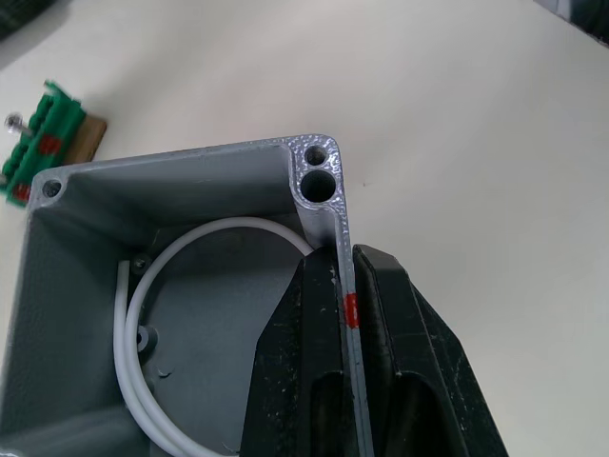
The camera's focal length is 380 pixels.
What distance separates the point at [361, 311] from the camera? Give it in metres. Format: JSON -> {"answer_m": 0.073}
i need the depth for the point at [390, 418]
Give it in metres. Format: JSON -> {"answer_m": 0.061}
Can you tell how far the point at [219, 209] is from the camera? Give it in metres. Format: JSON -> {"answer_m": 0.104}
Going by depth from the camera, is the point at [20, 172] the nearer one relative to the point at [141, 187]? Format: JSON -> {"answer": false}
